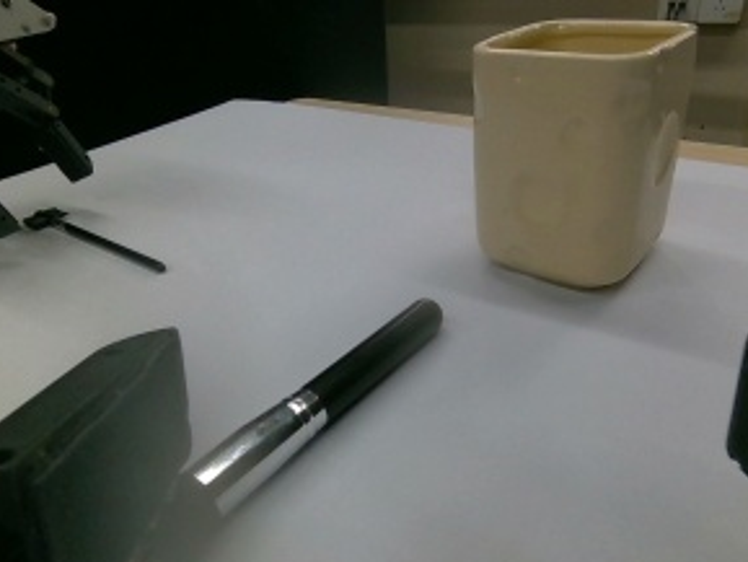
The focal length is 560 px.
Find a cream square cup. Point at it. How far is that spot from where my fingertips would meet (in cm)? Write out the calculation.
Where the fingertips would meet: at (449, 342), depth ≈ 11.2 cm
Cream square cup: at (583, 81), depth ≈ 21.7 cm
Forward = object depth − fingertip depth = 21.7 − 11.2 = 10.5 cm
Right of the fingertips ≈ 6.0 cm
Down from the fingertips ≈ -9.5 cm
Total distance = √(forward² + right² + down²) = √(10.5² + 6.0² + (-9.5)²) = 15.4 cm
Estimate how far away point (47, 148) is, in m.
0.39
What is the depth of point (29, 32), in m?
0.33
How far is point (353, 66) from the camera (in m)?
1.31
